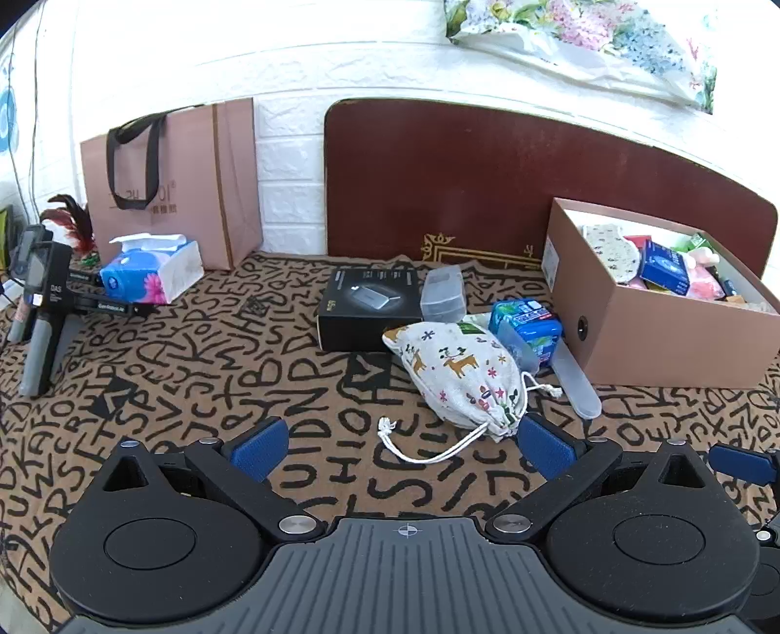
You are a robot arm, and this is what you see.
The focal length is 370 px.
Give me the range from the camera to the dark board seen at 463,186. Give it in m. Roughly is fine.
0.50 meters
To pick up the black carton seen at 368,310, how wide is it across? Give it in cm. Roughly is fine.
10 centimeters
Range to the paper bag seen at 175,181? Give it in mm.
419 millimeters
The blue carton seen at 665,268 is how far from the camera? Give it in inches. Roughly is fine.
12 inches
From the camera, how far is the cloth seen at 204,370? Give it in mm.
326 millimeters
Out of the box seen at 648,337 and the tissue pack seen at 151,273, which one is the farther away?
the tissue pack
